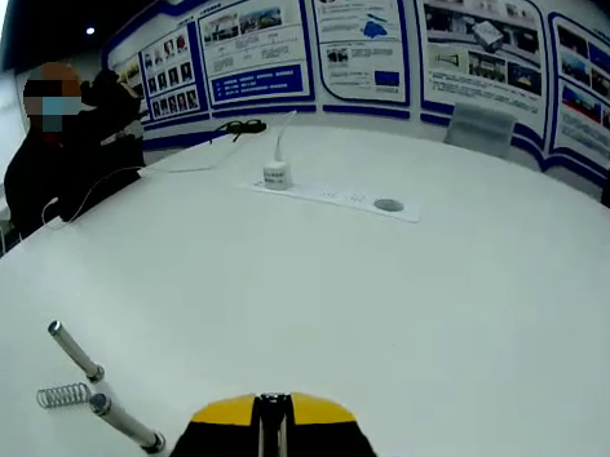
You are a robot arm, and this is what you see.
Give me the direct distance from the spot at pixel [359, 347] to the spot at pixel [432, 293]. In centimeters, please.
Approx. 8.8cm
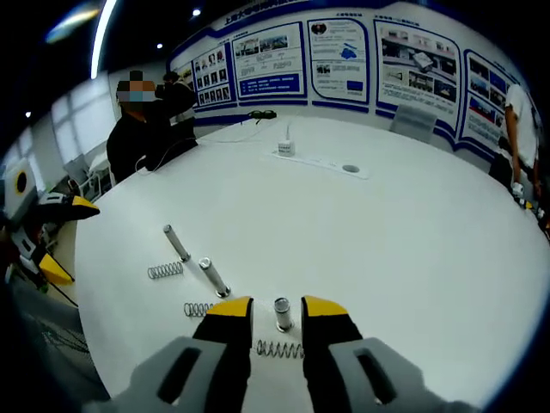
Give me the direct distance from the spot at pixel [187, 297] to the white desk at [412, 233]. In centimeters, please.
Approx. 32.5cm
